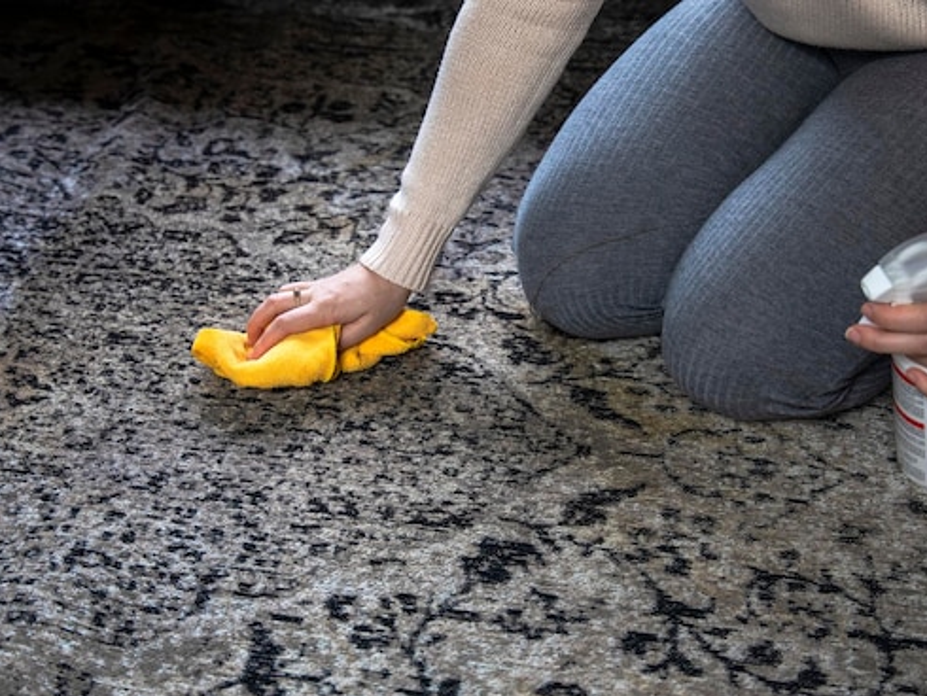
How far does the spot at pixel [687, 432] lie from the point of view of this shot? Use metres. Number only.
2.154

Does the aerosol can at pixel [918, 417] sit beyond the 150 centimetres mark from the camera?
Yes

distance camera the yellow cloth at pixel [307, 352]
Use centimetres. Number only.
216.9

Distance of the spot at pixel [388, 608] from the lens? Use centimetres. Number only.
194.6

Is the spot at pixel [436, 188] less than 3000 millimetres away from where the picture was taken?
Yes

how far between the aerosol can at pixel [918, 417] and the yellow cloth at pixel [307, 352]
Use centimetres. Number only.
57.9

